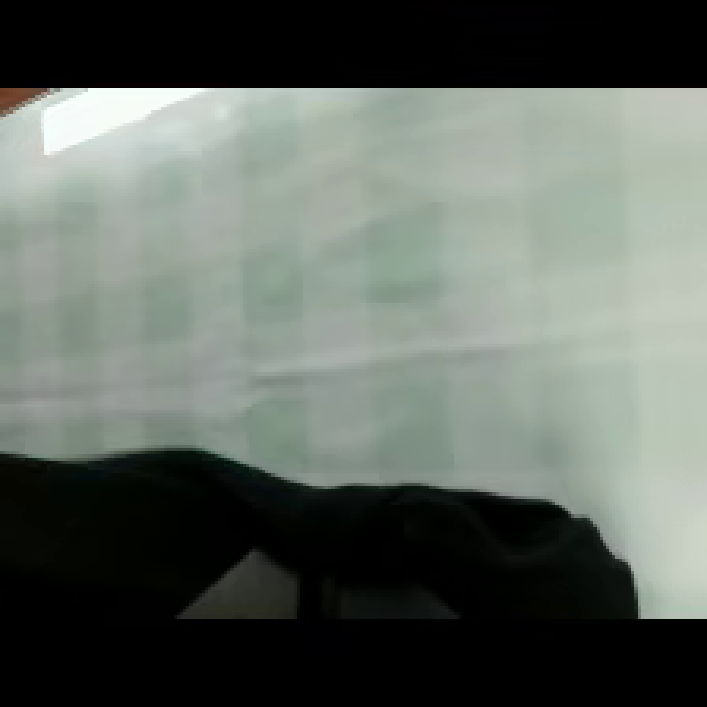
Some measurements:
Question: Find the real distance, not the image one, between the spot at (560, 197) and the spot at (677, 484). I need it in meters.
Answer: 0.130

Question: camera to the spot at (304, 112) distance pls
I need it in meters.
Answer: 0.387

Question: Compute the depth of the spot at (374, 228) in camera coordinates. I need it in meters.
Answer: 0.363

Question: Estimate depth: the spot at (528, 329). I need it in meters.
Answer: 0.320

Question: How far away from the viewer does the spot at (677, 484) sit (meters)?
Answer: 0.285

